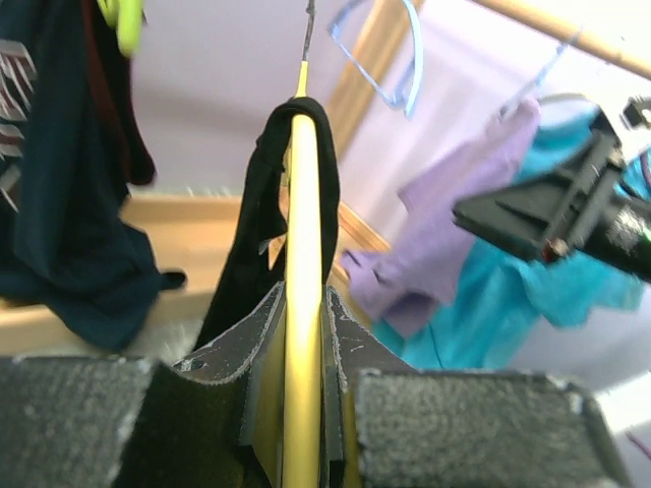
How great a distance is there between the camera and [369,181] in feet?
3.248

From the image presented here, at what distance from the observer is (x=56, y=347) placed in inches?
17.78

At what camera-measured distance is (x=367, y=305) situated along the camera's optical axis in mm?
669

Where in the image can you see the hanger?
[303,264]

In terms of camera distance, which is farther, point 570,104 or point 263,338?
point 570,104

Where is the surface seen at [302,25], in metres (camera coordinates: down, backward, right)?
(-0.440, -0.788, -0.043)

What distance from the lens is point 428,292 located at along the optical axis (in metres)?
0.517

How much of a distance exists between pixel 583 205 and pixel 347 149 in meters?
0.760

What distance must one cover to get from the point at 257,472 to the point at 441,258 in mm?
450

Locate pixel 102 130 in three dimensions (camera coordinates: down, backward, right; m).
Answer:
(-0.105, -0.358, -0.202)

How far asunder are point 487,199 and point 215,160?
0.664 metres

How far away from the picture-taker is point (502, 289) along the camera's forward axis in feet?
1.729

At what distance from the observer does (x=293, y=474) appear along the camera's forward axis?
0.311 ft

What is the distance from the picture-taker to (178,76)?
2.282 feet

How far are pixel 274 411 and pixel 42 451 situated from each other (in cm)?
7.0

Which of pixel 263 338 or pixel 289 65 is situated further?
pixel 289 65

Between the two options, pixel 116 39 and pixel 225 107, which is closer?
pixel 116 39

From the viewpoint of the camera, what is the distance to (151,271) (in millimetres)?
511
